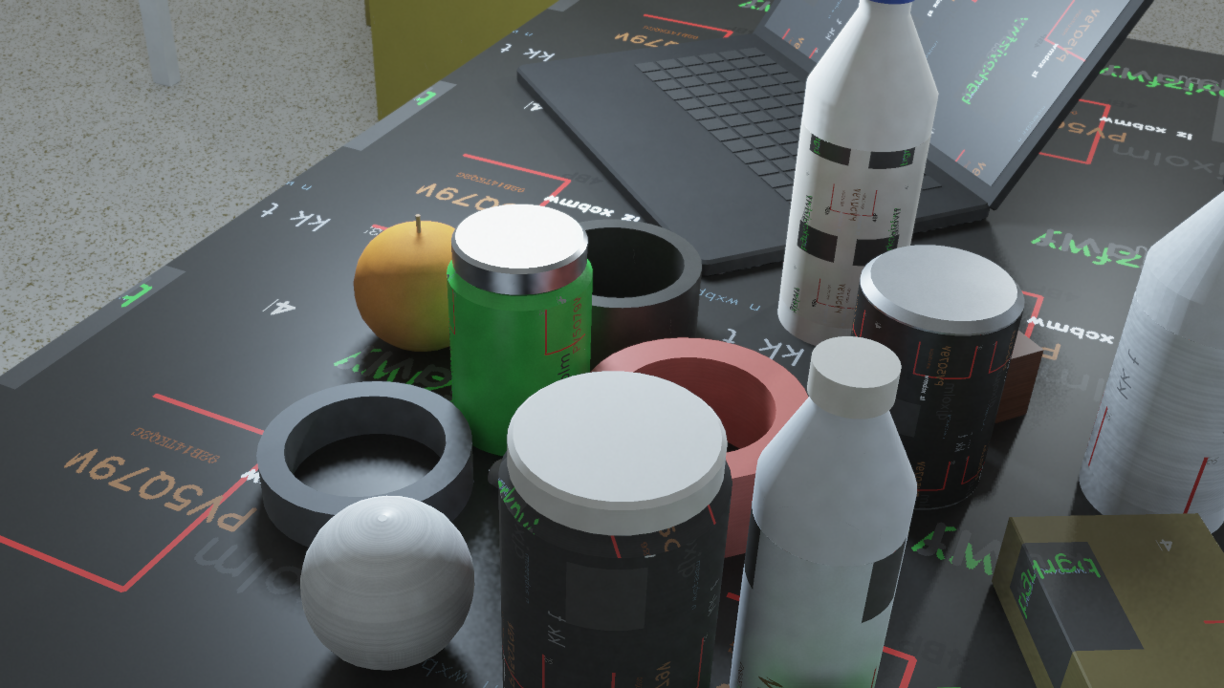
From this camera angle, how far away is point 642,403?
465 mm

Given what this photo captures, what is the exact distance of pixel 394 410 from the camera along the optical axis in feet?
2.130

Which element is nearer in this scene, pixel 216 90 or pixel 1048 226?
pixel 1048 226

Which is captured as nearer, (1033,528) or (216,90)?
(1033,528)

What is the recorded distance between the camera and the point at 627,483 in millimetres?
429

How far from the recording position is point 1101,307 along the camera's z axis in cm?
78.2

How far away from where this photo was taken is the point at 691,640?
0.468 metres

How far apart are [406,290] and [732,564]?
0.225 metres

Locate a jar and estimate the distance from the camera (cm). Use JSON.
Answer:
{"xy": [612, 535], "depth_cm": 42.9}

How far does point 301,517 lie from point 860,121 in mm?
336

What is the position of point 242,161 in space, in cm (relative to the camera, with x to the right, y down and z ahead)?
(-70.3, -34.7, 245.5)

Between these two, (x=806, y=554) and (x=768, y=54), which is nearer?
(x=806, y=554)

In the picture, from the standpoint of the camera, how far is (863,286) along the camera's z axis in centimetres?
59.0

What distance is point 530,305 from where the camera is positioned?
0.590 metres

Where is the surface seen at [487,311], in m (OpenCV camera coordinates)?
(-0.057, -0.015, 0.592)

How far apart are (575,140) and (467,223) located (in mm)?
339

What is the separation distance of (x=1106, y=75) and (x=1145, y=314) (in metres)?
0.580

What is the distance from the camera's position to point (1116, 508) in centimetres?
61.8

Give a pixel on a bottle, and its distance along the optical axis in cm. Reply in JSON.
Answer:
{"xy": [826, 529], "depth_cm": 44.1}
